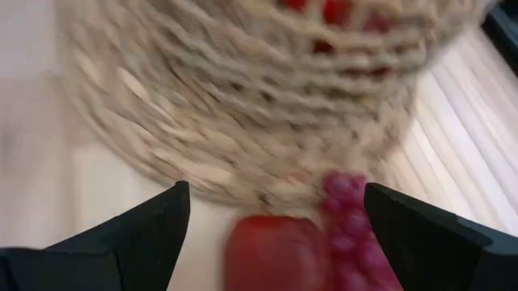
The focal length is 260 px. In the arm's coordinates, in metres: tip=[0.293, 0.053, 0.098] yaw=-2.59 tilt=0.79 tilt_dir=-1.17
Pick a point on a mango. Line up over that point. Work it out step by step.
Mango: pixel (267, 250)
Going straight down, the gripper lands at: (260, 214)
Offset right in the image ~ 0.004 m
Offset up in the image ~ -0.021 m
Image right, in the arm's axes = (cos(yaw), sin(yaw)) = (cos(-2.59), sin(-2.59)) = (-0.852, -0.524)
Image up, in the arm's axes = (-sin(yaw), cos(yaw)) = (0.524, -0.852)
Move = offset right * image right + offset up * image up = 0.004 * (-0.852, -0.524) + (-0.021) * (0.524, -0.852) = (-0.014, 0.016) m
Goal = tip + move = (0.293, 0.053) + (-0.014, 0.016) = (0.279, 0.069) m
Length of the move = sqrt((-0.014)**2 + 0.016**2) = 0.021 m
Already lined up (within 0.02 m)? 0.021 >= 0.02, so no
